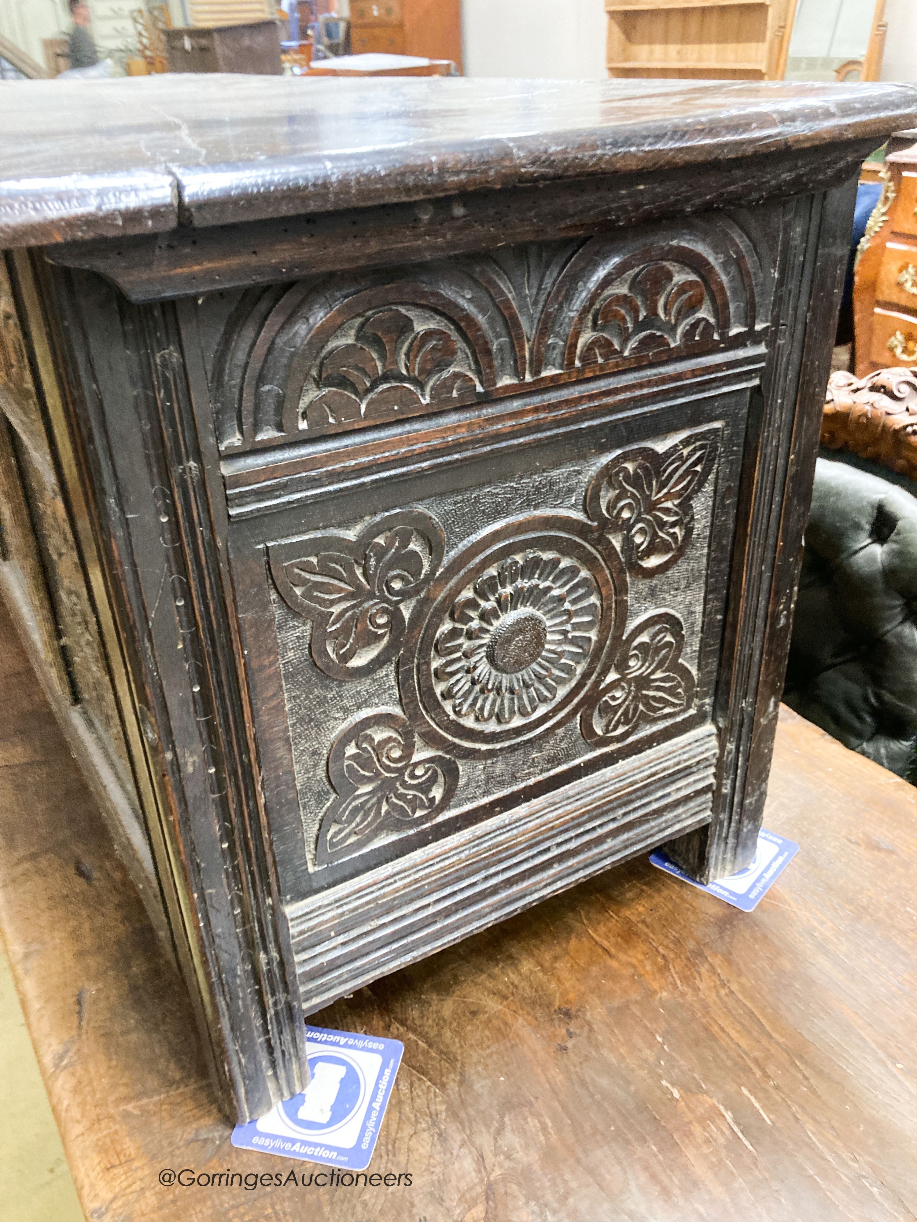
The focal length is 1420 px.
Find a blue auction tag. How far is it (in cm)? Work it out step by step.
Pixel: (332, 1103)
Edges: (279, 1154), (399, 1040)
Size in the image = √((399 - 279)² + (1154 - 1040)²) = 166 px
Physical size ≈ 11.7 cm
Distance = focal length × physical size / size in the image = 1420 × 11.7 / 166 = 100.1 cm
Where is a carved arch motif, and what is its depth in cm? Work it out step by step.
Pixel: (482, 328)
Edges: (218, 382), (766, 269)
Size in the image = √((766 - 218)² + (382 - 269)²) = 560 px
Physical size ≈ 33.7 cm
Distance = focal length × physical size / size in the image = 1420 × 33.7 / 560 = 85.5 cm
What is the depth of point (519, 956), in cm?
112.8
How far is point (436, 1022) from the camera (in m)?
1.075
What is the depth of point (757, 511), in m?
1.041
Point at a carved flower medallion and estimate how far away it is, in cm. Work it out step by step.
Pixel: (511, 633)
Edges: (428, 741), (592, 528)
Size in the image = √((592 - 428)² + (741 - 528)²) = 269 px
Physical size ≈ 18.6 cm
Distance = focal length × physical size / size in the image = 1420 × 18.6 / 269 = 98.2 cm
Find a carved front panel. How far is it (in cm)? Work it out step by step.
Pixel: (482, 571)
Edges: (354, 986), (568, 247)
Size in the image = √((568 - 354)² + (986 - 247)²) = 769 px
Physical size ≈ 51.3 cm
Distance = focal length × physical size / size in the image = 1420 × 51.3 / 769 = 94.7 cm
